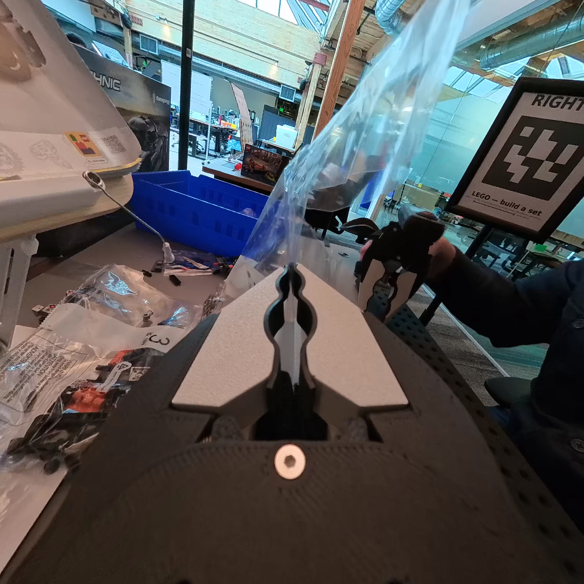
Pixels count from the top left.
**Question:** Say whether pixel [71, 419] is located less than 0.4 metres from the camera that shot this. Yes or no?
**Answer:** yes

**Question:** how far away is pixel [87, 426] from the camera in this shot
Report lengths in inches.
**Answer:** It's 7.3 inches away.

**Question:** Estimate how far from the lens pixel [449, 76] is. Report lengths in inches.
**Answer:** I'd estimate 131.7 inches.

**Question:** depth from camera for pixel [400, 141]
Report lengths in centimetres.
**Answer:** Pixel [400, 141] sits about 15.0 centimetres away.

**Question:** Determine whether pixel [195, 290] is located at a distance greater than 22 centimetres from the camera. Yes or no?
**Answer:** yes

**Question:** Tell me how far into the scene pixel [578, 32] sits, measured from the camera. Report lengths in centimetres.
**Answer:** Close to 233.1 centimetres.

